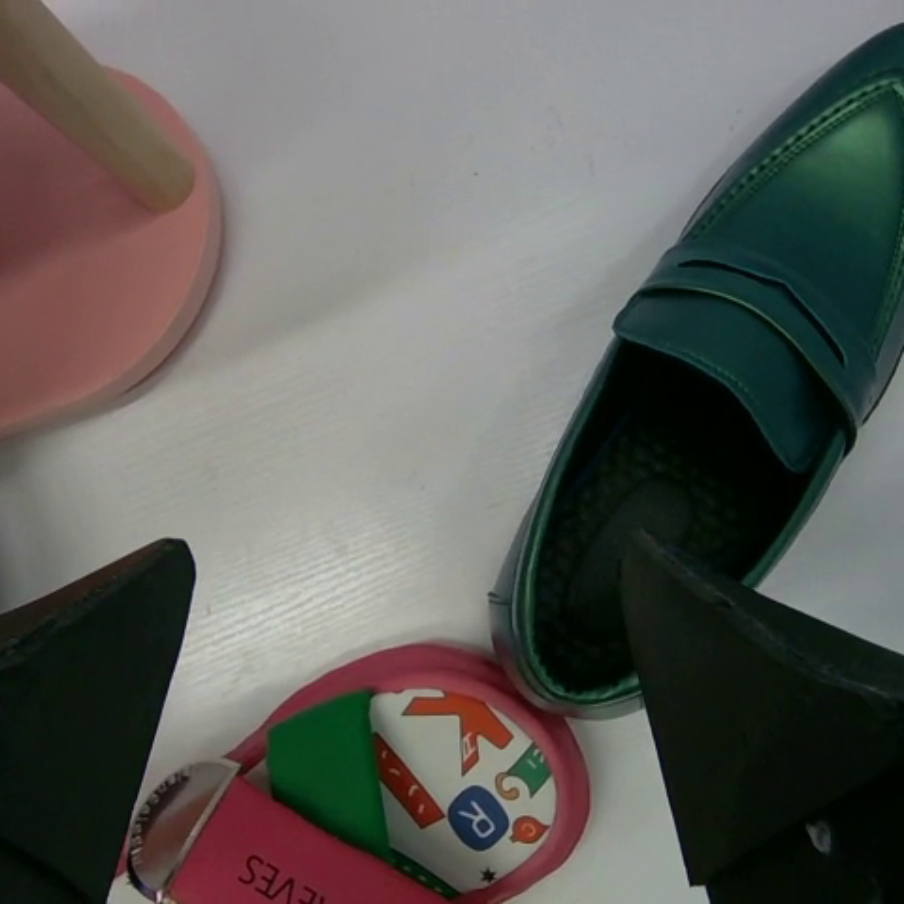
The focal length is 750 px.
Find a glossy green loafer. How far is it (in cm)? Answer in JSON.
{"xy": [746, 368], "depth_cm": 23.2}
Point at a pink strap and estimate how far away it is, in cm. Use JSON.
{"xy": [257, 855], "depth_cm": 25.6}
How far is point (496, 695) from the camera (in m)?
0.287
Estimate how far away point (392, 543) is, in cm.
33.5
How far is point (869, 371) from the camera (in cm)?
25.5
